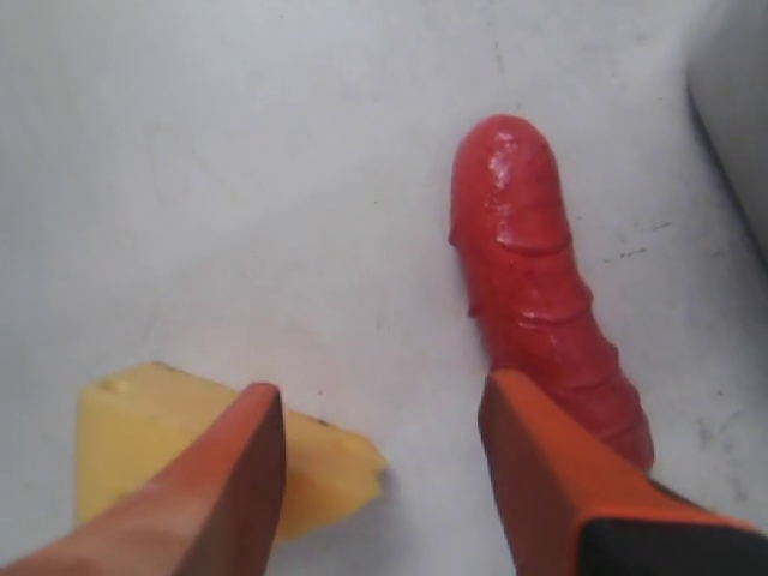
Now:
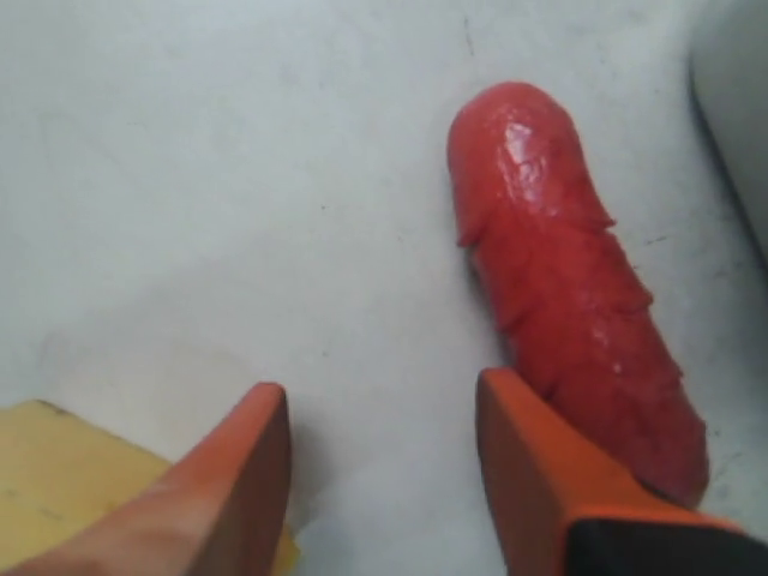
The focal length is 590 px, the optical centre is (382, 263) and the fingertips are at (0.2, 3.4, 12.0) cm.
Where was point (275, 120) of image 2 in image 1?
[335, 130]
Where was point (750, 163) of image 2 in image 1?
[738, 157]
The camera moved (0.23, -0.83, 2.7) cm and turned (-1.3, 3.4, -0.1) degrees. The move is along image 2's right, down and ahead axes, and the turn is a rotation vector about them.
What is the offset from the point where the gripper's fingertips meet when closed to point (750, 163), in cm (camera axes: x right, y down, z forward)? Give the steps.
Same point in image 1: (738, 157)
Lens distortion: small
Without the rotation = (738, 157) rotated by (1.3, -3.4, 0.1) degrees = (693, 147)
Parallax in x = 693 - 750 = -57 px
Pixels from centre = 693 - 382 = 311 px
Depth = (focal length * move right - pixels from centre * move ahead) / parallax = (590 * 0.23 - 311 * 2.7) / (-57) = (135.7 - 839.7) / (-57) = -704 / (-57) = 12.4 cm
Right of the camera = (x - centre x) * depth / focal length = (750 - 382) * 12.4 / 590 = 7.7 cm
Down from the camera = (y - centre y) * depth / focal length = (163 - 263) * 12.4 / 590 = -2.1 cm
Offset = (right, down, depth) - fingertips = (7.7, -2.1, 12.4) - (0.2, 3.4, 12.0) = (7.5, -5.5, 0.4) cm
Would the fingertips close on that exact spot? no
